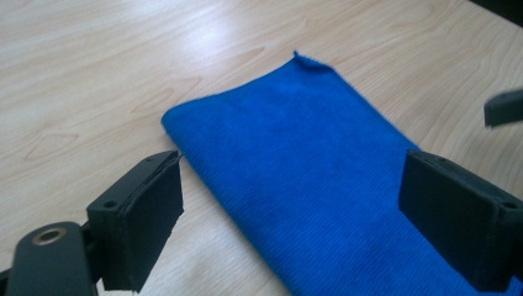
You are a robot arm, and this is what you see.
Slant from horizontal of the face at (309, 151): 1°
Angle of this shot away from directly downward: 33°
